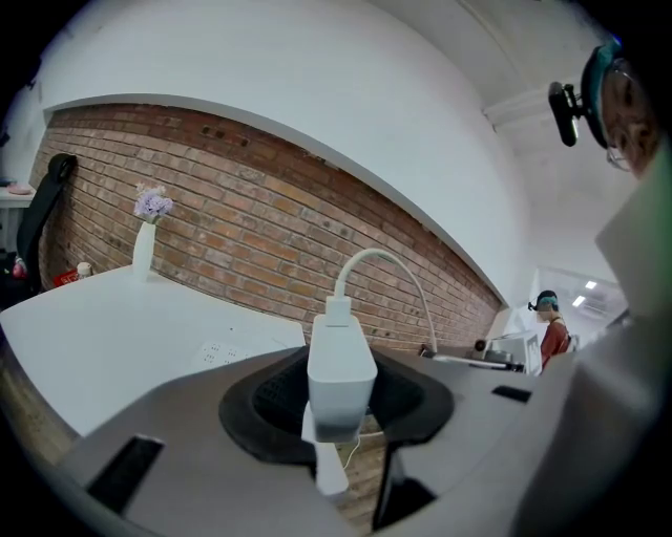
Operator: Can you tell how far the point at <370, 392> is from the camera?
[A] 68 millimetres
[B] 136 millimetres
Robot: A
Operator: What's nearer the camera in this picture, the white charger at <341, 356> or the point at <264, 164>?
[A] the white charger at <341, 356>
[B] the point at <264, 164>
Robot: A
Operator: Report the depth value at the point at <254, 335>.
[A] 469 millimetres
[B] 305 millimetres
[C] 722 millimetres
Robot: A
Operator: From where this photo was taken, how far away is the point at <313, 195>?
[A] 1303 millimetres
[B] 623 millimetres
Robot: B
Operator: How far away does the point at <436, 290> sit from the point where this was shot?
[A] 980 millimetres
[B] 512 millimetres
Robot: A
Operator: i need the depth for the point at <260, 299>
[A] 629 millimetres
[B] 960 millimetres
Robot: A
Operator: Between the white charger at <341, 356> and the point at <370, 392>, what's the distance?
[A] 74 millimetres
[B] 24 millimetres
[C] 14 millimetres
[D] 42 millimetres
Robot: B
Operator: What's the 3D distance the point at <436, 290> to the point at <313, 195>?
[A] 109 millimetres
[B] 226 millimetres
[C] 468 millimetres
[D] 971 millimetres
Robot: D
